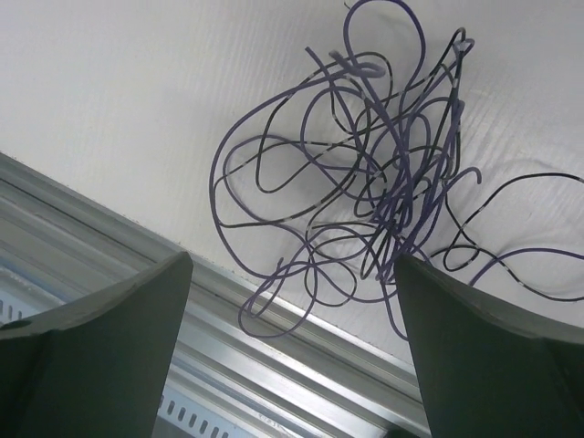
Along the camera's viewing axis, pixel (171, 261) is 0.131 m out.
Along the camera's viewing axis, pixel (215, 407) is 0.296 m out.
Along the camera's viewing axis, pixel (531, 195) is 0.203 m out.
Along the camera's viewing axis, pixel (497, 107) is 0.195 m out.
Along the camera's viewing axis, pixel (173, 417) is 0.311 m out.
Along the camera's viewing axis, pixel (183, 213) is 0.258 m out.
